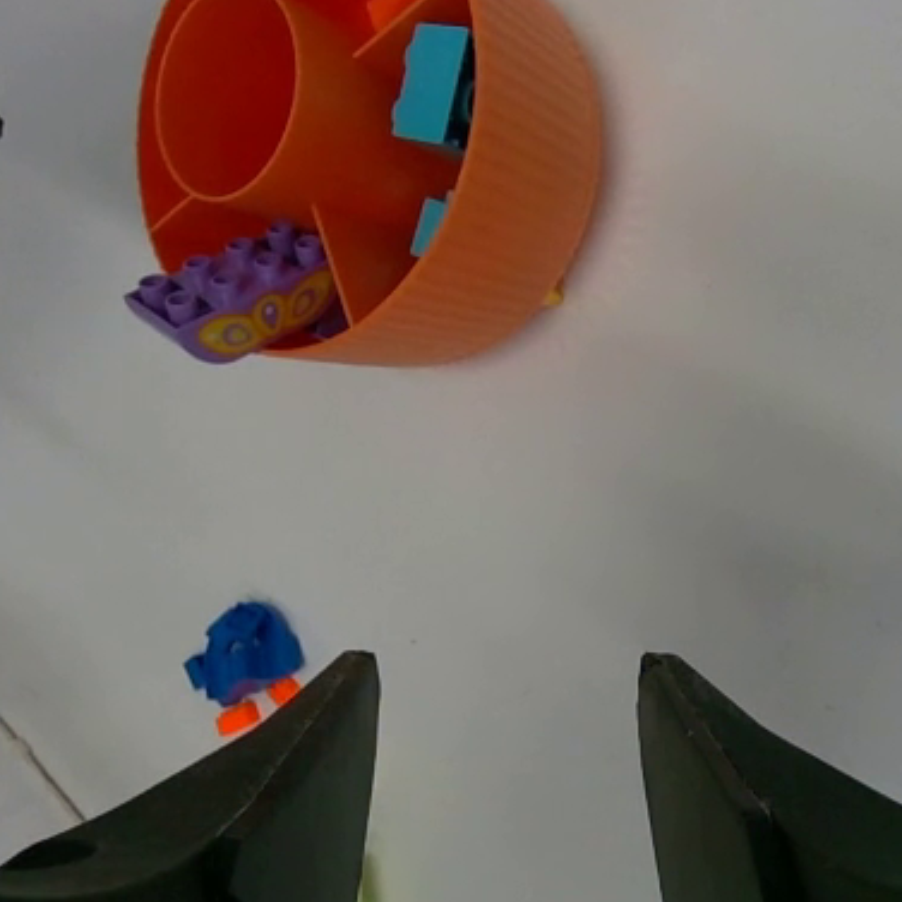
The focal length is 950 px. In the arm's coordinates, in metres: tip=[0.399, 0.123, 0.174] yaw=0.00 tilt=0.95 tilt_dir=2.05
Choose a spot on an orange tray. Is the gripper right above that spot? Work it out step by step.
Orange tray: pixel (274, 68)
Where the gripper would land: (823, 577)
Error right in the image ≈ -0.147 m
Error up in the image ≈ 0.162 m
Image right, in the arm's axes = (cos(yaw), sin(yaw)) = (cos(0.00), sin(0.00)) = (1.000, 0.000)
Image up, in the arm's axes = (-sin(yaw), cos(yaw)) = (0.000, 1.000)
Move = error right × image right + error up × image up = -0.147 × (1.000, 0.000) + 0.162 × (0.000, 1.000) = (-0.147, 0.162) m
New position = tip + move = (0.399, 0.123) + (-0.147, 0.162) = (0.252, 0.285) m
Length of the move = √((-0.147)² + 0.162²) = 0.219 m
Lined up (within 0.02 m)? 0.219 ≥ 0.02, so no
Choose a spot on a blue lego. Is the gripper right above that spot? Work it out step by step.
Blue lego: pixel (253, 651)
Where the gripper would land: (823, 577)
Error right in the image ≈ -0.254 m
Error up in the image ≈ -0.045 m
Image right, in the arm's axes = (cos(yaw), sin(yaw)) = (cos(0.00), sin(0.00)) = (1.000, 0.000)
Image up, in the arm's axes = (-sin(yaw), cos(yaw)) = (0.000, 1.000)
Move = error right × image right + error up × image up = -0.254 × (1.000, 0.000) + (-0.045) × (0.000, 1.000) = (-0.254, -0.045) m
New position = tip + move = (0.399, 0.123) + (-0.254, -0.045) = (0.145, 0.078) m
Length of the move = √((-0.254)² + (-0.045)²) = 0.258 m
Lined up (within 0.02 m)? 0.258 ≥ 0.02, so no
